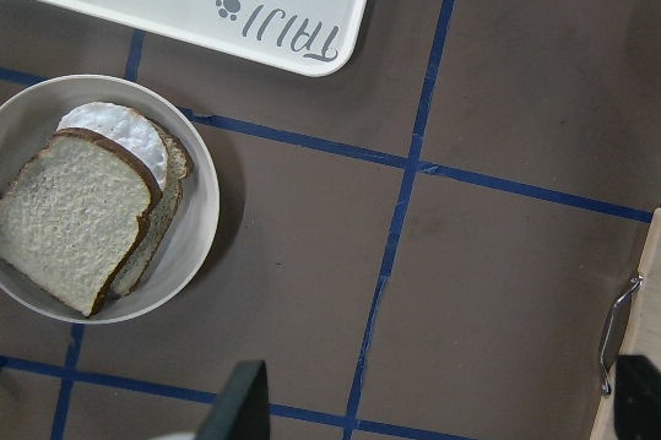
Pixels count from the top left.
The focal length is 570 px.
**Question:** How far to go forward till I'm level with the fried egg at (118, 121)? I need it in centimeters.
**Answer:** Still 29.5 cm.

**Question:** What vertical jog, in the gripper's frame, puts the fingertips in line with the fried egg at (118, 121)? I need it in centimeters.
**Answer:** In the gripper frame, the vertical correction needed to align with the fried egg at (118, 121) is 5.9 cm up.

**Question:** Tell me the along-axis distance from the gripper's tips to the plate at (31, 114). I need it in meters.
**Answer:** 0.308 m.

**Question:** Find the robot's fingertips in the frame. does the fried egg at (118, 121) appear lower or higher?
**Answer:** In the frame, the fried egg at (118, 121) appears higher than the robot's fingertips.

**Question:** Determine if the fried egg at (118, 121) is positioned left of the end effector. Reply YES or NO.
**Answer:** YES.

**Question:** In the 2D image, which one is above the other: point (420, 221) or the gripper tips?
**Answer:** Point (420, 221) appears above the gripper tips in the 2D image.

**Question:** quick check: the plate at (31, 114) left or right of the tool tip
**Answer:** Left, I think.

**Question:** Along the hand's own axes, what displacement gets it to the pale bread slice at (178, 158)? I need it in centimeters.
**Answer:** Move 18.8 cm left, 2.9 cm up and 30.7 cm forward.

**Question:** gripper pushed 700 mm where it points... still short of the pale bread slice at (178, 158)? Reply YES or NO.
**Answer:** NO.

